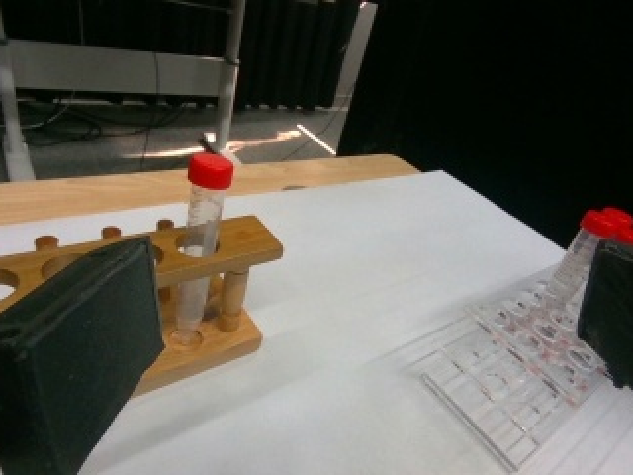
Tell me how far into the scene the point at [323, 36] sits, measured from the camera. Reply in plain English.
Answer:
2.32 metres from the camera.
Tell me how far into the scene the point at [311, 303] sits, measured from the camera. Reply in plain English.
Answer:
0.34 metres from the camera.
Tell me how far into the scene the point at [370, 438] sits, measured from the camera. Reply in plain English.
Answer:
0.25 metres from the camera.
